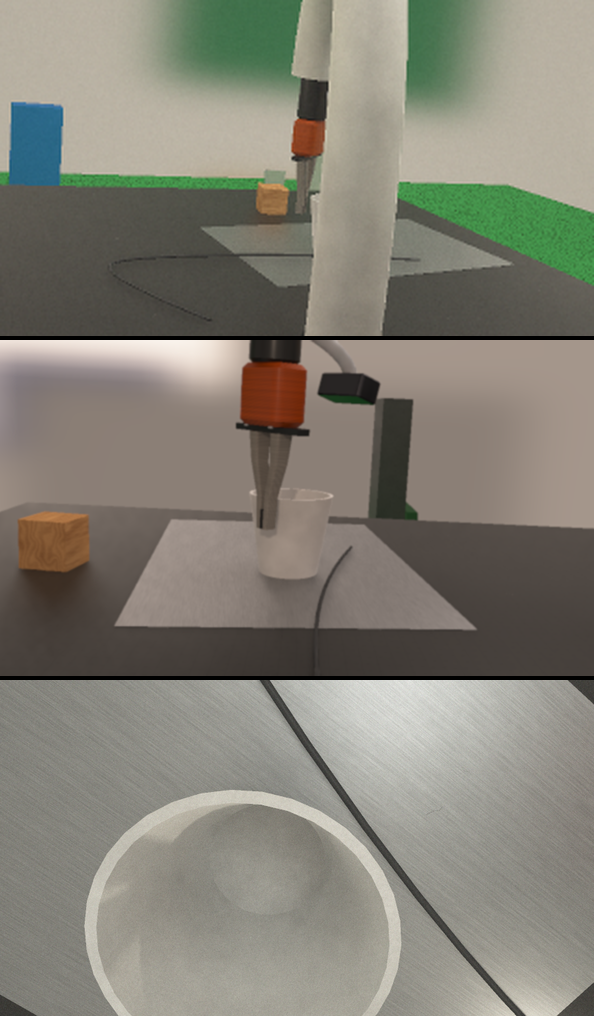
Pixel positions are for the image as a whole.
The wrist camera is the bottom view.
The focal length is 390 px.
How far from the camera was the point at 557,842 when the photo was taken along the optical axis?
0.17 m

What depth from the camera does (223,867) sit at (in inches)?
6.79

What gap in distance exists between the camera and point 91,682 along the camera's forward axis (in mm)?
156

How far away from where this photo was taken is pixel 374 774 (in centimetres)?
16.5

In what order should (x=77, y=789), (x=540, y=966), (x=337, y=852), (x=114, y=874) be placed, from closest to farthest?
(x=114, y=874)
(x=337, y=852)
(x=77, y=789)
(x=540, y=966)

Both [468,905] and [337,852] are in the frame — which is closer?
[337,852]

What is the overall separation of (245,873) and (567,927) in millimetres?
152

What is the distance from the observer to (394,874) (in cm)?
17.6

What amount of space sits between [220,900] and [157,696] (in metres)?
0.09

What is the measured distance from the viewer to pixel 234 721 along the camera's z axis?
16.0cm

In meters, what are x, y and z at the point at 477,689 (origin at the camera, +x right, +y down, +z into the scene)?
(0.072, -0.063, 0.155)

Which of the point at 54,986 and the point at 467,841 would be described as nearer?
the point at 467,841

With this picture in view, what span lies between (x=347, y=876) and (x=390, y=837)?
47 millimetres

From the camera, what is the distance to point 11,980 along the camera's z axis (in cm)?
19.4

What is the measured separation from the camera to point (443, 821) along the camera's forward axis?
6.68 inches

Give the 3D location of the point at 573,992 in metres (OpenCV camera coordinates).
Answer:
(0.136, 0.071, 0.192)

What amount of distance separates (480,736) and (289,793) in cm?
8.2

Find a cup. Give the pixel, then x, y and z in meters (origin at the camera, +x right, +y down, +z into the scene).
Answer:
(242, 913), at (-0.025, 0.029, 0.175)
